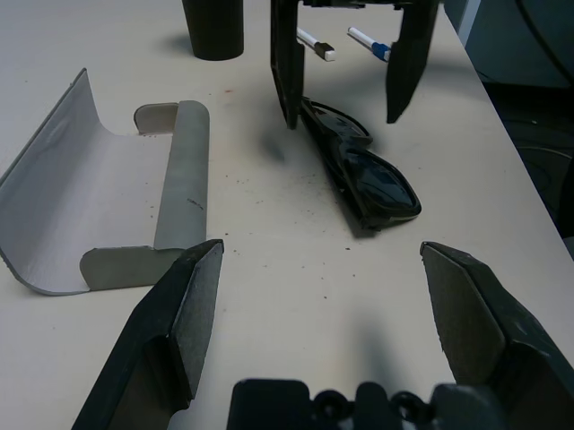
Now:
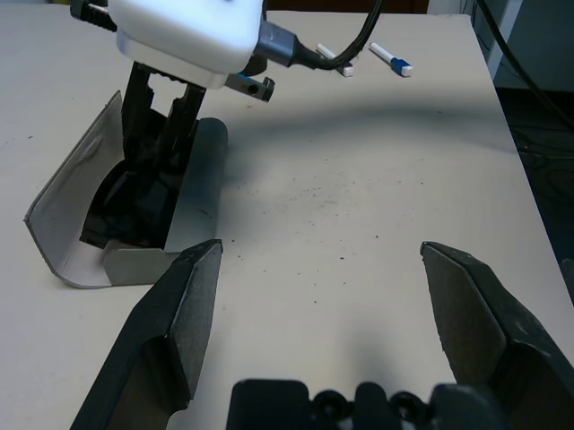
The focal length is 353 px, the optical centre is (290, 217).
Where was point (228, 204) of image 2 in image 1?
[216, 194]
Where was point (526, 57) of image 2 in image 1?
[487, 49]
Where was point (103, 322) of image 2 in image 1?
[83, 334]
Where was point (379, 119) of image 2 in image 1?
[368, 103]
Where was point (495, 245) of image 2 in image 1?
[502, 231]
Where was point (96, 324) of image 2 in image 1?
[74, 336]
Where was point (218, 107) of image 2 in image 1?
[195, 90]
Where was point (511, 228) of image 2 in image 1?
[515, 213]
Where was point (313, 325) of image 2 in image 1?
[325, 324]
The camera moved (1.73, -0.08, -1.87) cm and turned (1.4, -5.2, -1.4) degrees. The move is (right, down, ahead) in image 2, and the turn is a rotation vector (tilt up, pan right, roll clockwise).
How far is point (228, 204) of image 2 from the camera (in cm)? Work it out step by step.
Match in image 1: (216, 194)
Lens distortion: small
Without the rotation = (216, 194) rotated by (-1.4, 5.2, 1.4) degrees = (249, 202)
Shift in x = 249 − 228 = 21 px
Pixels from centre = 249 − 290 = -41 px
Depth = (focal length × move right − pixels from centre × move ahead) ÷ shift = (353 × 1.73 − (-41) × (-1.87)) ÷ 21 = (610.69 − 76.67) ÷ 21 = 534.02 ÷ 21 = 25.4 cm
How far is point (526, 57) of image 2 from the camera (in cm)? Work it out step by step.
Match in image 1: (487, 49)
Lens distortion: small
Without the rotation = (487, 49) rotated by (-1.4, 5.2, 1.4) degrees = (533, 56)
Shift in x = 533 − 526 = 7 px, too small to triangulate
Estimated depth ≈ 174.1 cm
